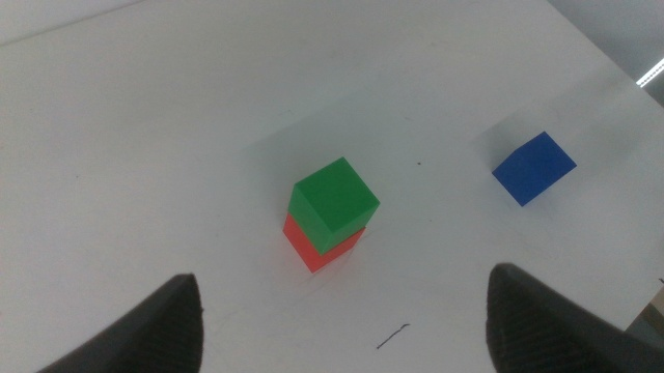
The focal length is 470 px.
Prompt: Ignore everything else; how wide is the blue cube @ <532, 169> (metres)?
Response: About 0.072 metres.

Prompt: which is nearer, the blue cube @ <532, 169> or the red cube @ <310, 246>
Response: The red cube.

Prompt: What distance is there between the green cube @ <334, 200> and the red cube @ <310, 246> (metres)?
Response: About 0.068 metres.

Prompt: Estimate the distance from the camera to the green cube @ <334, 200>. I need it in metres.
Response: About 0.355 metres.

